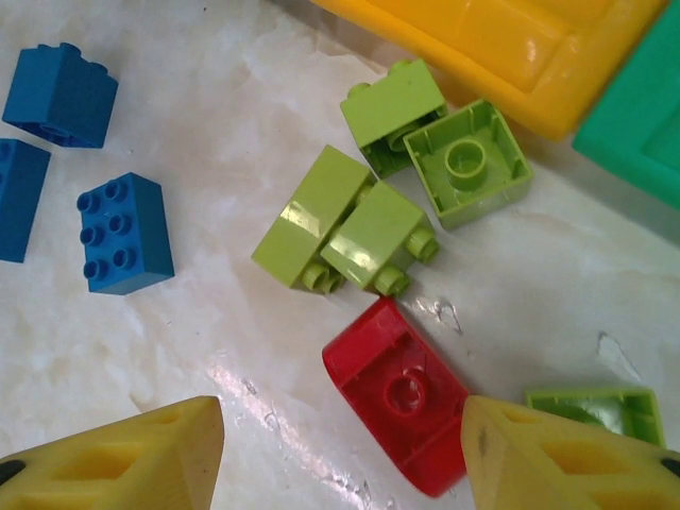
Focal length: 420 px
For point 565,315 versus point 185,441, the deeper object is point 565,315.
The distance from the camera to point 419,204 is 16.1 cm.
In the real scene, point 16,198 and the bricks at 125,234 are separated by 9.0 cm, point to point.
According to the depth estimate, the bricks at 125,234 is 18.2 cm from the camera.
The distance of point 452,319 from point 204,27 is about 18.9 cm.
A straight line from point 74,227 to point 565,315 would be 23.3 cm long.
